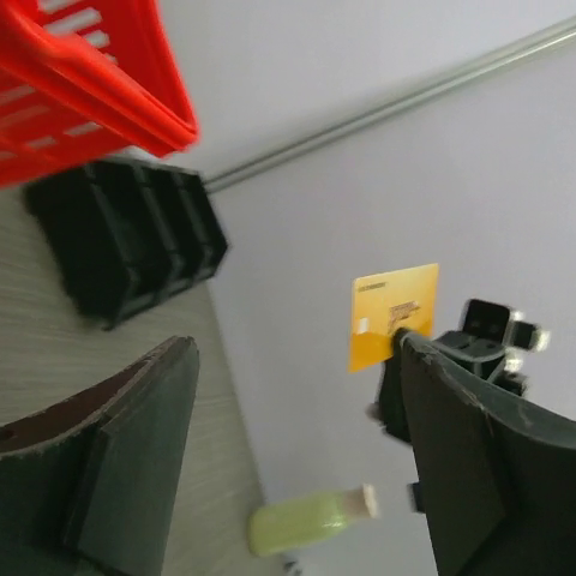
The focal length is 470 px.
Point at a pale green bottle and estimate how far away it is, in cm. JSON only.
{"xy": [289, 525], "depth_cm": 66.4}
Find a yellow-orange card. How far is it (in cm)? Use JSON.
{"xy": [391, 300], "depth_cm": 27.1}
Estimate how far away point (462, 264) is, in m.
0.819
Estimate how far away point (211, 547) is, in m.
0.572
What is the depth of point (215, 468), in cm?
65.2
